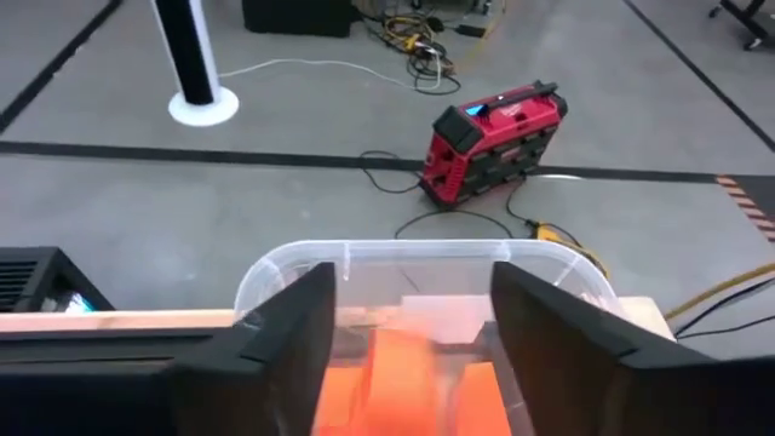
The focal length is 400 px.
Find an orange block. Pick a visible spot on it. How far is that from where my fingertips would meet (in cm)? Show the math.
Where the fingertips would meet: at (423, 282), depth ~ 10.9 cm
Orange block: at (480, 419), depth ~ 28.6 cm
Forward = object depth - fingertip depth = 28.6 - 10.9 = 17.7 cm
Right of the fingertips ~ 5.8 cm
Down from the fingertips ~ 13.0 cm
Distance = sqrt(forward**2 + right**2 + down**2) = sqrt(17.7**2 + 5.8**2 + 13.0**2) = 22.7 cm
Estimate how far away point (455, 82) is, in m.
2.157
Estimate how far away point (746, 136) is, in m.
2.149
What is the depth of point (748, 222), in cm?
172.0
